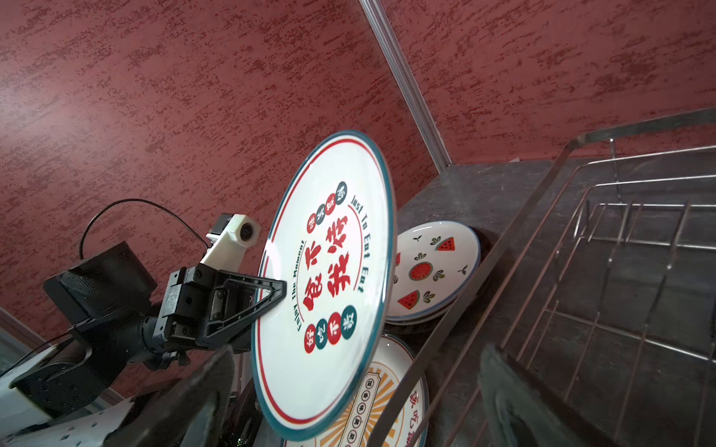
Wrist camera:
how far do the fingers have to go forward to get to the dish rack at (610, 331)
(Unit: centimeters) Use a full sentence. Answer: Measured along the approach axis, the fingertips are short of the dish rack by 10.2 cm.
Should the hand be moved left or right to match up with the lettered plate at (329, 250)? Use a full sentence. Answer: The lateral correction needed for the lettered plate at (329, 250) is to the left.
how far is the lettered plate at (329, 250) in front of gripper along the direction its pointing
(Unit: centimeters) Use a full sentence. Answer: Along the tool axis, the lettered plate at (329, 250) sits beyond the tool tip by 9.9 cm.
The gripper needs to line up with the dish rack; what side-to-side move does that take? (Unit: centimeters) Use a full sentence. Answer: To line the gripper up with the dish rack, it needs to move 24.5 cm right.
